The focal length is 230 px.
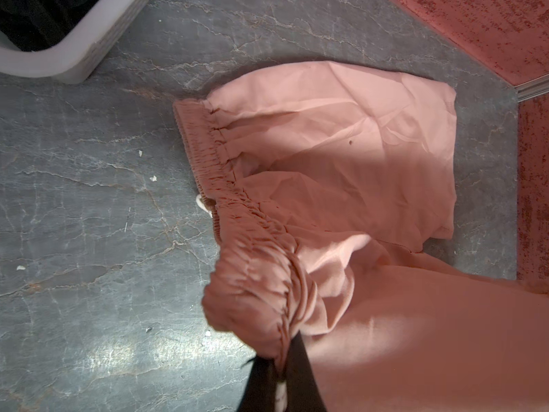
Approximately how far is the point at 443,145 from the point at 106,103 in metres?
0.566

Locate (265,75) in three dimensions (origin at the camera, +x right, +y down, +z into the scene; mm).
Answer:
(-12, -161, 304)

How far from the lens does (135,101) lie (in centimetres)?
26.2

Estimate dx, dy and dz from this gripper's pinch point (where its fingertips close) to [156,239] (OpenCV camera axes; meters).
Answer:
(-0.135, -0.015, 0.171)

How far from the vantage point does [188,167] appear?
0.282m

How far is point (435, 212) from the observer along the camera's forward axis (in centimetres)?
43.6

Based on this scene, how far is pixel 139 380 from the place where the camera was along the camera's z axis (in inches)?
9.96

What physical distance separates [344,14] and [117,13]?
368 millimetres

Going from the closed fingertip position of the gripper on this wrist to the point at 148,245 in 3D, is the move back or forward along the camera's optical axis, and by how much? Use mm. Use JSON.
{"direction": "forward", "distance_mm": 167}

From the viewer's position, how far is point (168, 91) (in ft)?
0.906

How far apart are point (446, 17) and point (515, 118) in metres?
0.354

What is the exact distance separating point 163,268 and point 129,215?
2.60 inches

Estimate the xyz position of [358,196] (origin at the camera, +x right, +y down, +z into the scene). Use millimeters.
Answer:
(127, -13, 351)

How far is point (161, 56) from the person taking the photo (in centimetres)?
27.4

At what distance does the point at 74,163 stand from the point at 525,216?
1003 millimetres

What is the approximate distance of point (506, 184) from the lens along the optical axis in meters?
0.588

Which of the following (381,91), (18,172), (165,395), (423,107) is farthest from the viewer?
(423,107)

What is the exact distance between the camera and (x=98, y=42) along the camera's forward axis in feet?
0.546

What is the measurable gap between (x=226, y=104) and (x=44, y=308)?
268mm

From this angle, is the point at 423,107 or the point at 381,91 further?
the point at 423,107

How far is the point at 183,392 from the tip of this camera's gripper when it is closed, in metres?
0.254

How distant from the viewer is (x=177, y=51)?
28.2 cm

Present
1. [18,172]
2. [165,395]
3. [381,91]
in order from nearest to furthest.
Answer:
[18,172] → [165,395] → [381,91]

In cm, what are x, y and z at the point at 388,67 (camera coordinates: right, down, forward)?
(21.5, -24.3, 43.0)

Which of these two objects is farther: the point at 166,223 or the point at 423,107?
the point at 423,107

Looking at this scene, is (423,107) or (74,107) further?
(423,107)

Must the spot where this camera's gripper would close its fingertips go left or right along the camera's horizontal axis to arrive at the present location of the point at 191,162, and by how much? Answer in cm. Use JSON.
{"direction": "left", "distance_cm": 9.2}
